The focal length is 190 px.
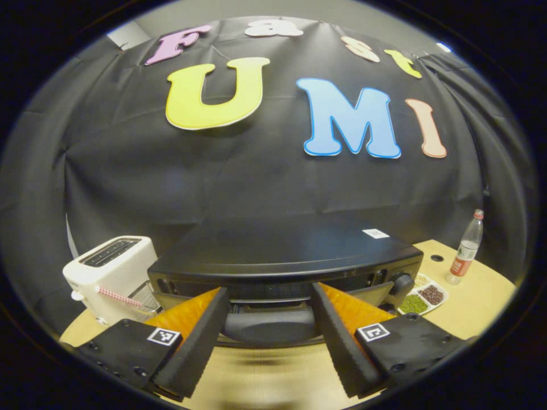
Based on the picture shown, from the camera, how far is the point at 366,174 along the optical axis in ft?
1.612

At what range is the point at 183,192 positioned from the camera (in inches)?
17.95

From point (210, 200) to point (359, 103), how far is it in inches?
23.18

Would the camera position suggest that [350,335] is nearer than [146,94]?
Yes

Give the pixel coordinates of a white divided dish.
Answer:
(423, 296)

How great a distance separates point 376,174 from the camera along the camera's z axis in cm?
49.4

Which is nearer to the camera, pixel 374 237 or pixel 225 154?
pixel 374 237

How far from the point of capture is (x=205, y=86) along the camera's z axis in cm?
42.3

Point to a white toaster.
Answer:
(113, 273)

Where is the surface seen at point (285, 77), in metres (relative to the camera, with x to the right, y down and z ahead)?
(0.044, -0.463, 0.446)

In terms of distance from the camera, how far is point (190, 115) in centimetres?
41.9

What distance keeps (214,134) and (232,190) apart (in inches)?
7.26

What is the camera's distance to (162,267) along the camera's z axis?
164 mm

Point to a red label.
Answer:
(461, 266)

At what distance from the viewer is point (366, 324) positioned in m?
0.071

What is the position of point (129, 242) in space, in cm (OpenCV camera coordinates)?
(-30.2, 8.9, 28.7)

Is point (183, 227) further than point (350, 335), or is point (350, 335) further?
point (183, 227)

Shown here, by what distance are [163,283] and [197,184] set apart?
345 millimetres

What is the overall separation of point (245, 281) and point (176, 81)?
0.662m

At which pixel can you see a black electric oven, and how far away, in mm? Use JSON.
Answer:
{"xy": [286, 256], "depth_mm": 197}

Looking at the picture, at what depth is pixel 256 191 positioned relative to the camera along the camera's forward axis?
0.472 meters
